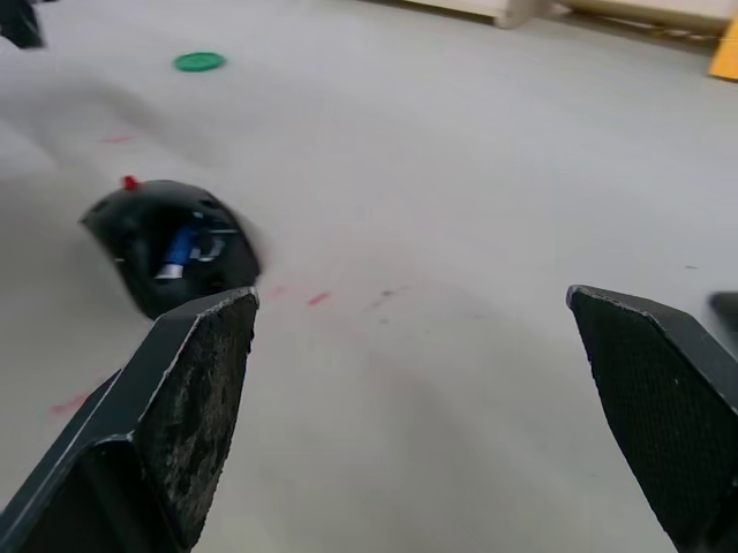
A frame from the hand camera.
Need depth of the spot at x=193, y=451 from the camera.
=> 67 millimeters
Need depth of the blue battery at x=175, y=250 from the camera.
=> 200 millimeters
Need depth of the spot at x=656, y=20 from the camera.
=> 499 millimeters
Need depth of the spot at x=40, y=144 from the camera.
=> 330 millimeters
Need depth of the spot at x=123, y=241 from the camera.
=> 204 millimeters
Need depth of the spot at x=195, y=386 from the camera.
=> 68 millimeters
